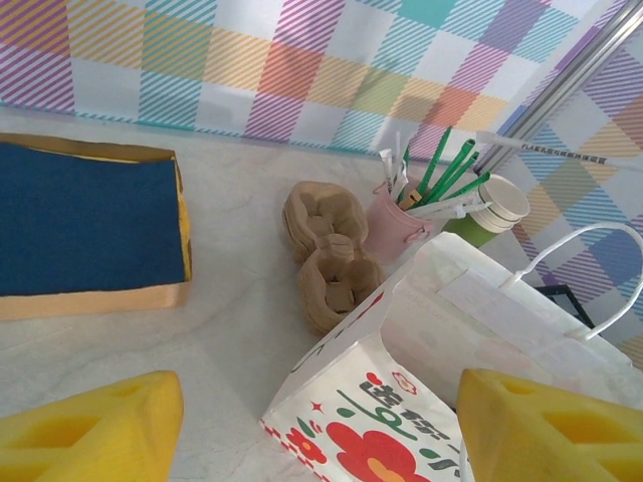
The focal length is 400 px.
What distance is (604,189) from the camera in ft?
2.47

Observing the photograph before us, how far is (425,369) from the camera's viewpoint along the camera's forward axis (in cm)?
40.4

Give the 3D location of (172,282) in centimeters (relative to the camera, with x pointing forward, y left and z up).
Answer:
(41.9, 15.3, -4.3)

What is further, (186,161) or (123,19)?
(186,161)

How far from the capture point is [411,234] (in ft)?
1.89

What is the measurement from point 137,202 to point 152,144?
0.512 feet

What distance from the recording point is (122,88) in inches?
22.95

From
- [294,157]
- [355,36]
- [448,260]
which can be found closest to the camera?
[448,260]

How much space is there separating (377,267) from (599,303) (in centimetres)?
53.5

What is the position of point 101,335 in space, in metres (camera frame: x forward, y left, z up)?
(0.413, 0.225, -0.099)

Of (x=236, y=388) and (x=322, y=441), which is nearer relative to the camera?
(x=322, y=441)

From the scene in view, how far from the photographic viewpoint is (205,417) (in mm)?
405

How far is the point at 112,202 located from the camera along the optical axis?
471 millimetres

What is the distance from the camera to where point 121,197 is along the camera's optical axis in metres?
0.48

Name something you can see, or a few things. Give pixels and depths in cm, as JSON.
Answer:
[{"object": "lid", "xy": [499, 206], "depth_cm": 60.2}, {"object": "bag", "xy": [402, 412], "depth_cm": 25.6}, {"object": "brown pulp cup carrier", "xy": [326, 251], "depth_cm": 49.7}]

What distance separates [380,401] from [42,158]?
1.533ft

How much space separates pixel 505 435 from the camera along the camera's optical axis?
0.235 ft

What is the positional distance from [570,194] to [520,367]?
613 mm
